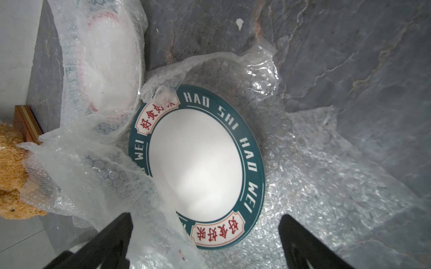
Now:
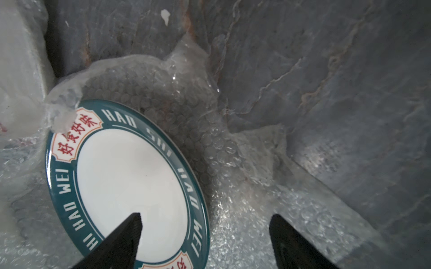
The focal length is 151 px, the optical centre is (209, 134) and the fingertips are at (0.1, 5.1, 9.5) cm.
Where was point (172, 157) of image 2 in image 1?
[236, 129]
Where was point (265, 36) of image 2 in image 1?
[324, 36]
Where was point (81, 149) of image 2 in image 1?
[156, 125]
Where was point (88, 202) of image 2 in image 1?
[154, 168]
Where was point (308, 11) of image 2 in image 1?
[362, 16]
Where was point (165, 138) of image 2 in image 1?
[235, 114]
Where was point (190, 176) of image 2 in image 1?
[252, 144]
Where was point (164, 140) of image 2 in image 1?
[233, 116]
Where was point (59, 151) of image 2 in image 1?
[141, 126]
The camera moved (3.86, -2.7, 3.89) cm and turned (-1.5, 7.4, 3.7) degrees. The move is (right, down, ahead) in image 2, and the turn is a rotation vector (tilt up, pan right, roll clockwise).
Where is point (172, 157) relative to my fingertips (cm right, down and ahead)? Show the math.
Match in image 1: (236, 129)
Lens distortion: small
Without the rotation = (236, 129) rotated by (1.5, -7.4, -3.7) degrees = (216, 124)
Shift in x = 216 − 172 = 44 px
Pixels from centre = 216 − 209 = 7 px
Depth = (focal length × move right − pixels from centre × move ahead) ÷ shift = (151 × 3.86 − 7 × 3.89) ÷ 44 = (582.86 − 27.23) ÷ 44 = 555.63 ÷ 44 = 12.6 cm
Right of the camera ≈ -3.1 cm
Down from the camera ≈ 1.7 cm
From the fingertips = (right, down, depth) − fingertips = (-3.1, 1.7, 12.6) − (0.1, 5.1, 9.5) = (-3.2, -3.4, 3.1) cm
Between the fingers? no
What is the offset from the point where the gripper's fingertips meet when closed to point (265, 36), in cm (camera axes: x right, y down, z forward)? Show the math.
Match in image 1: (324, 36)
Lens distortion: small
Without the rotation = (324, 36) rotated by (1.5, -7.4, -3.7) degrees = (291, 32)
Shift in x = 291 − 265 = 26 px
Pixels from centre = 291 − 209 = 82 px
Depth = (focal length × move right − pixels from centre × move ahead) ÷ shift = (151 × 3.86 − 82 × 3.89) ÷ 26 = (582.86 − 318.98) ÷ 26 = 263.88 ÷ 26 = 10.1 cm
Right of the camera ≈ 3.8 cm
Down from the camera ≈ -6.1 cm
From the fingertips = (right, down, depth) − fingertips = (3.8, -6.1, 10.1) − (0.1, 5.1, 9.5) = (3.7, -11.2, 0.6) cm
Between the fingers? no
